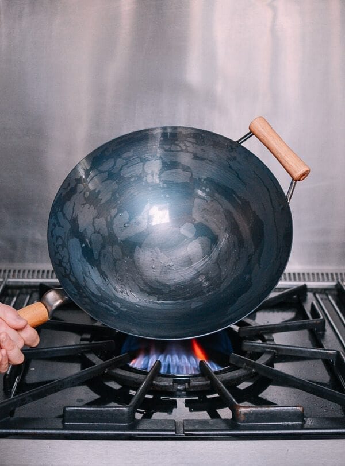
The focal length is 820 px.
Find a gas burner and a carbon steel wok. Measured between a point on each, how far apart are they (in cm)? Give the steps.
Gas burner: at (184, 380), depth ≈ 107.0 cm
Carbon steel wok: at (172, 232), depth ≈ 122.8 cm
Offset in the image plane ≈ 19.5 cm
Depth offset = 122.8 - 107.0 = 15.8 cm
Distance = √(offset in the image plane² + depth offset²) = √(19.5² + 15.8²) = 25.1 cm
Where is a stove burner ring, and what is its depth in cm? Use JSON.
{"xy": [188, 380], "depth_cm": 106.9}
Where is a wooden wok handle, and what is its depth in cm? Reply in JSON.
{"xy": [279, 149], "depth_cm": 114.5}
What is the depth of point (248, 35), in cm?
128.6
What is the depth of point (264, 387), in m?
1.085
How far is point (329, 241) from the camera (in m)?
1.363
